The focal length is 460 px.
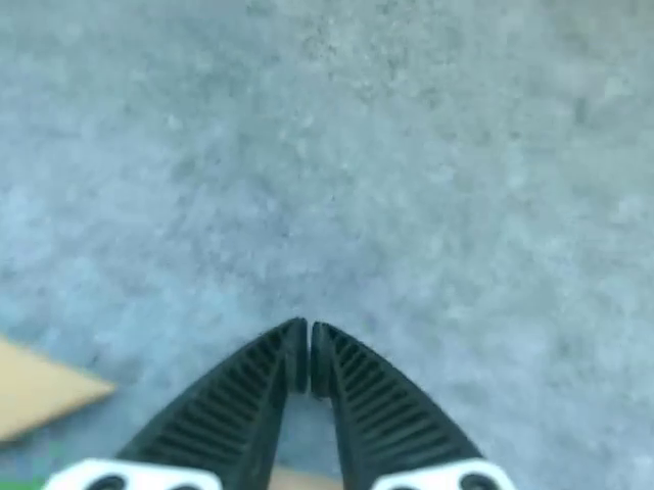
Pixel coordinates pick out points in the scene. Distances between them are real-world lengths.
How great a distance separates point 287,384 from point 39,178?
0.326ft

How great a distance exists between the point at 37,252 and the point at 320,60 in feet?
0.335

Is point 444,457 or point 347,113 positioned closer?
point 444,457

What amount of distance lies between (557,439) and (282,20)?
0.479ft

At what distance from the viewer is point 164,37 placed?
0.493 ft

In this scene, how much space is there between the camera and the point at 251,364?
10.1 cm

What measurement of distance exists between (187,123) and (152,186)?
0.022 m

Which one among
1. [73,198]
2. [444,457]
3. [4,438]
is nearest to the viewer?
[444,457]

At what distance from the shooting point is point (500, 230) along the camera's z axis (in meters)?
0.130

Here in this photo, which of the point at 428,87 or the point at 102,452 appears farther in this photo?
the point at 428,87

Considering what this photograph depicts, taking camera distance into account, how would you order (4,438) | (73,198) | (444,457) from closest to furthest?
1. (444,457)
2. (4,438)
3. (73,198)

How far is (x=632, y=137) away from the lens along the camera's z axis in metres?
0.136

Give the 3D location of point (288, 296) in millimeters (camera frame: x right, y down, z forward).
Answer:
(-14, 14, 128)

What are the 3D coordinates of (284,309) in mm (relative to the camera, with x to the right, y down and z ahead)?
(-15, 18, 127)

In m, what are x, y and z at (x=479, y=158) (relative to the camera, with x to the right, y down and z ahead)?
(0.041, -0.025, 0.136)

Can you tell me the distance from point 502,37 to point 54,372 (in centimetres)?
15.9

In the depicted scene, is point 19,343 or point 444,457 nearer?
point 444,457

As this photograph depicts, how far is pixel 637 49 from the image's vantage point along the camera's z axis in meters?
0.143

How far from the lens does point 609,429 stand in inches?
4.61

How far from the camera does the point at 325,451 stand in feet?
0.387

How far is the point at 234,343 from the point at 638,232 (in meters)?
0.116

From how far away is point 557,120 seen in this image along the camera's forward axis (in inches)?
5.42

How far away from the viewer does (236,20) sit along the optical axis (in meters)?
0.151
